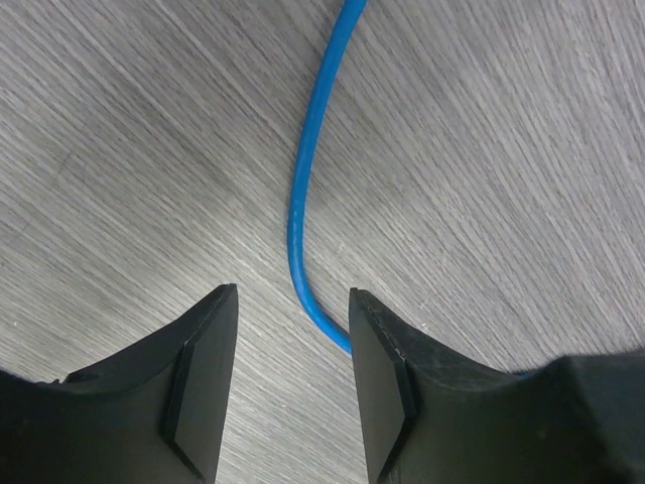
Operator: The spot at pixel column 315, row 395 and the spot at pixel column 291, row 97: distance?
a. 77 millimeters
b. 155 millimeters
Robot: b. 155 millimeters
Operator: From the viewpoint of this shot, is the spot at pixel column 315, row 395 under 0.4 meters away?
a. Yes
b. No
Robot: a. Yes
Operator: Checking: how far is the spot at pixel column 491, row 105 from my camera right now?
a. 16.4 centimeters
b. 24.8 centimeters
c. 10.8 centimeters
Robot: a. 16.4 centimeters
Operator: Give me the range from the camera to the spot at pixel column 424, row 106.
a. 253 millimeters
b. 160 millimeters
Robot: b. 160 millimeters
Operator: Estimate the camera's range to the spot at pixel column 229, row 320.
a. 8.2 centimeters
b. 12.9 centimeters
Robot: b. 12.9 centimeters
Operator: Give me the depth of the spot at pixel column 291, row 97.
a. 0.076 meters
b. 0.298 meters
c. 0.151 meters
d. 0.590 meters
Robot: c. 0.151 meters
